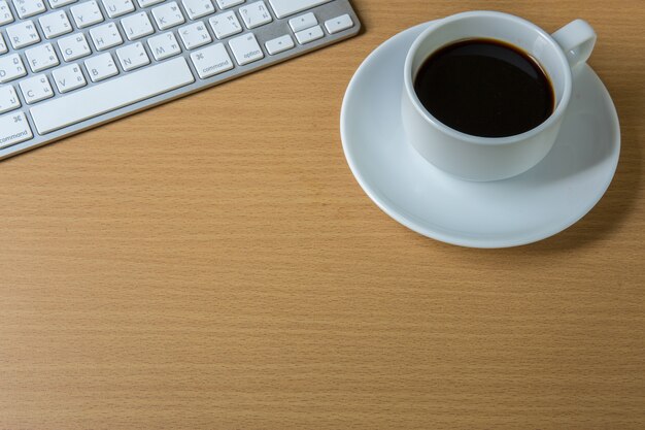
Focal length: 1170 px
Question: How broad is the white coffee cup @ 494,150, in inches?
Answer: Around 3.5 inches

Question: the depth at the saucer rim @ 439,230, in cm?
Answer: Around 61.5 centimetres

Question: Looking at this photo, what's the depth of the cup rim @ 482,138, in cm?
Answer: Around 58.9 centimetres

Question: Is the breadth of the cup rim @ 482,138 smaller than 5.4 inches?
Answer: Yep

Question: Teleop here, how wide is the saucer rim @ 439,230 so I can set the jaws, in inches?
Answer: Around 5.4 inches

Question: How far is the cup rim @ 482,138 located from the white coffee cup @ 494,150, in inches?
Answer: Around 0.3 inches

